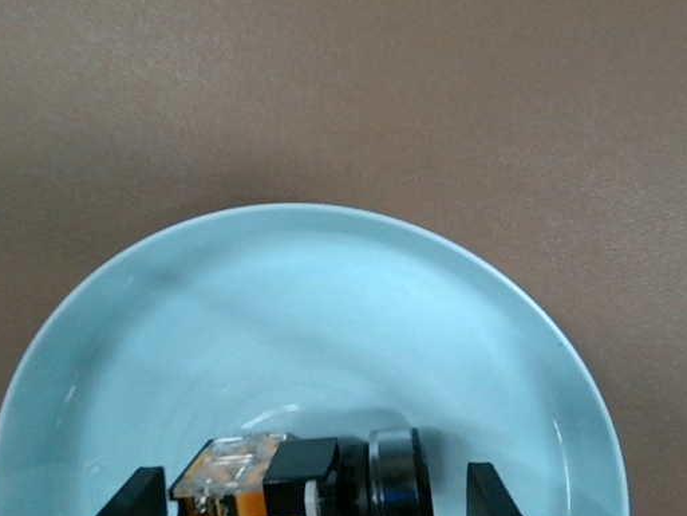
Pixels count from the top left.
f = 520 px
Prompt: How far off is the pale blue dish @ (121, 353) from point (609, 6)? Reply in plain English.
Response: Close to 177 millimetres.

Prompt: How far off is point (209, 228) from the orange switch @ (301, 509)? Reply in plain English.
Response: Close to 78 millimetres.

Prompt: How far off is point (229, 119) from point (441, 448)? Reply in plain English.
Response: Close to 119 millimetres.

